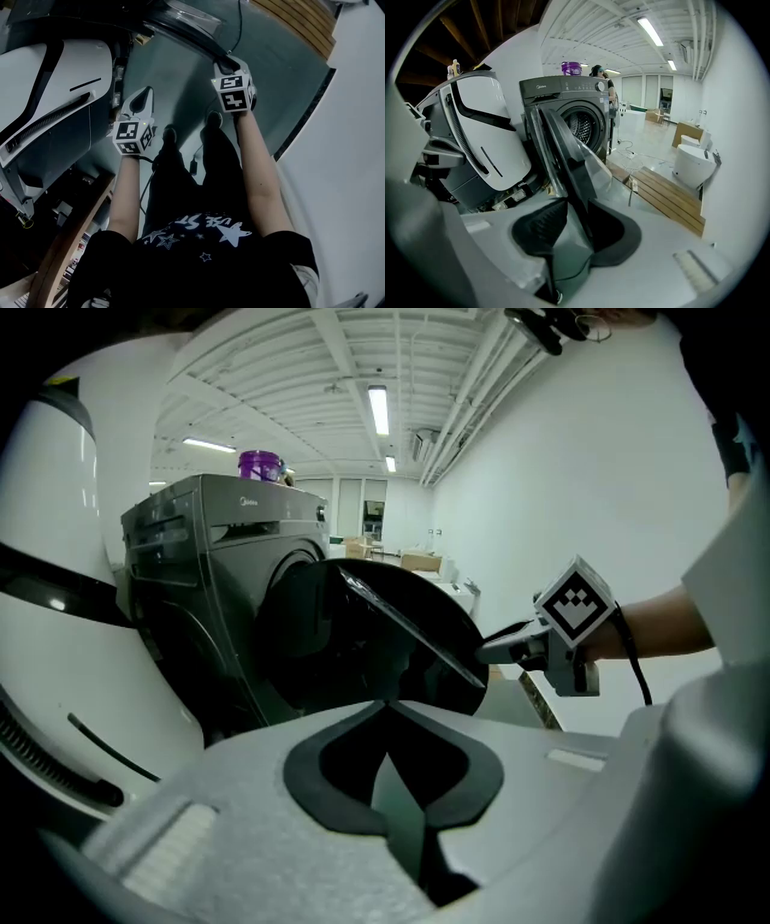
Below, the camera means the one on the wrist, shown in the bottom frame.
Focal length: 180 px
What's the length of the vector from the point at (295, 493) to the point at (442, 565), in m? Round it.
2.58m

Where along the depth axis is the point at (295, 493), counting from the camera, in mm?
421mm

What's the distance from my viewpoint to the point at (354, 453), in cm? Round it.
350cm

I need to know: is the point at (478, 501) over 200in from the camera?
no

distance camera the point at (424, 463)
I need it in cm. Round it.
351cm

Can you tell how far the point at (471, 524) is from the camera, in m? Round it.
2.10m

